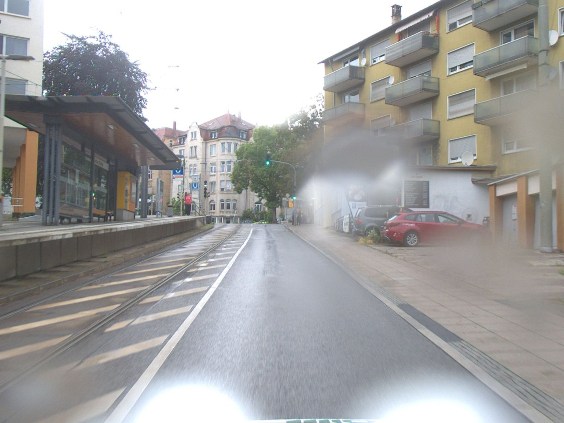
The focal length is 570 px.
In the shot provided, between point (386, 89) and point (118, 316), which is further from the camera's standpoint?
point (386, 89)

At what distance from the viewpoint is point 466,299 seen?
9443 millimetres

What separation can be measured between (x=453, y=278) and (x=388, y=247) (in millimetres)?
9731

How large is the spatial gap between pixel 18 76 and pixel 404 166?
81.2 feet

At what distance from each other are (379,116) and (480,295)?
113ft

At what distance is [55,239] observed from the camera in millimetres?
13436

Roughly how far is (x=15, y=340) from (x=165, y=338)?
1.59 meters

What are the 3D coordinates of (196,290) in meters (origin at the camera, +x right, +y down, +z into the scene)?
(-1.55, 1.36, 10.39)

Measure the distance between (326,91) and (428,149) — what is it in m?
13.8

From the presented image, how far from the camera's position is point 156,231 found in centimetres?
2537

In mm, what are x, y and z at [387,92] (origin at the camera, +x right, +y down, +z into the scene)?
(7422, -7957, 39843)

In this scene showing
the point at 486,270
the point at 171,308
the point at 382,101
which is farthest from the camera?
the point at 382,101

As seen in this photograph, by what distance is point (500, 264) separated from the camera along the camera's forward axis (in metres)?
15.7

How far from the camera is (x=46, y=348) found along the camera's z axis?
233 inches

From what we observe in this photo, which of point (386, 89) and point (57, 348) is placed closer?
point (57, 348)

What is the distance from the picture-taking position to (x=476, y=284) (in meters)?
11.3

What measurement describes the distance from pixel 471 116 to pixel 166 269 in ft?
87.0

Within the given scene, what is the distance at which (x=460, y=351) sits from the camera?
607cm

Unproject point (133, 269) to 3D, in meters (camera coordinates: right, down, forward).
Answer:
(-3.53, 1.31, 13.69)

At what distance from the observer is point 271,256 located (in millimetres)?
18238

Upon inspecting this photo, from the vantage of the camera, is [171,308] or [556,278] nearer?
[171,308]

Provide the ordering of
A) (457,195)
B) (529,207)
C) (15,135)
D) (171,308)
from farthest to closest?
(15,135), (457,195), (529,207), (171,308)

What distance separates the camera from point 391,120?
41.2 meters
